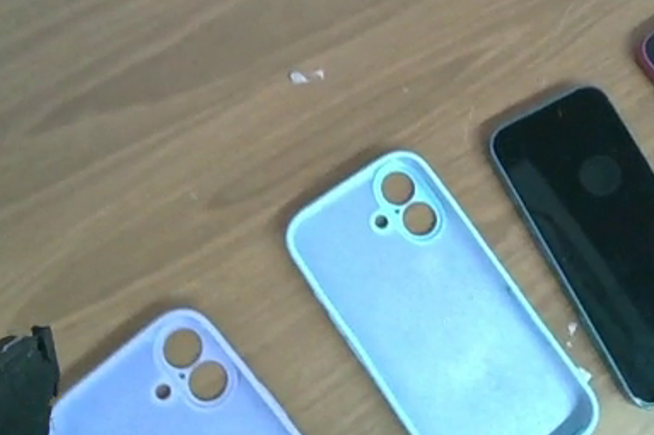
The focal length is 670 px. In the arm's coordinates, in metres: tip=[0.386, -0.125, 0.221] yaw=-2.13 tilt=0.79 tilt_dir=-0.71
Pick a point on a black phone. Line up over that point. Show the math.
Black phone: at (632, 270)
Going straight down, the gripper lands at: (296, 368)
Offset right in the picture: about 0.158 m
Offset up in the picture: about 0.042 m
Picture right, in the arm's axes = (cos(yaw), sin(yaw)) = (cos(-2.13), sin(-2.13)) = (-0.531, -0.848)
Picture up, in the arm's axes = (-sin(yaw), cos(yaw)) = (0.848, -0.531)
Move = offset right * picture right + offset up * picture up = 0.158 * (-0.531, -0.848) + 0.042 * (0.848, -0.531) = (-0.048, -0.156) m
Goal = tip + move = (0.386, -0.125) + (-0.048, -0.156) = (0.338, -0.281) m
Length of the move = sqrt((-0.048)^2 + (-0.156)^2) = 0.163 m
Lined up already (within 0.02 m)? 0.163 >= 0.02, so no
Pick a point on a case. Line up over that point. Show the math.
Case: at (489, 394)
Going straight down, the gripper lands at: (296, 368)
Offset right in the picture: about 0.085 m
Offset up in the picture: about -0.012 m
Picture right, in the arm's axes = (cos(yaw), sin(yaw)) = (cos(-2.13), sin(-2.13)) = (-0.531, -0.848)
Picture up, in the arm's axes = (-sin(yaw), cos(yaw)) = (0.848, -0.531)
Move = offset right * picture right + offset up * picture up = 0.085 * (-0.531, -0.848) + (-0.012) * (0.848, -0.531) = (-0.055, -0.066) m
Goal = tip + move = (0.386, -0.125) + (-0.055, -0.066) = (0.331, -0.191) m
Length of the move = sqrt((-0.055)^2 + (-0.066)^2) = 0.086 m
Lined up already (within 0.02 m)? 0.086 >= 0.02, so no
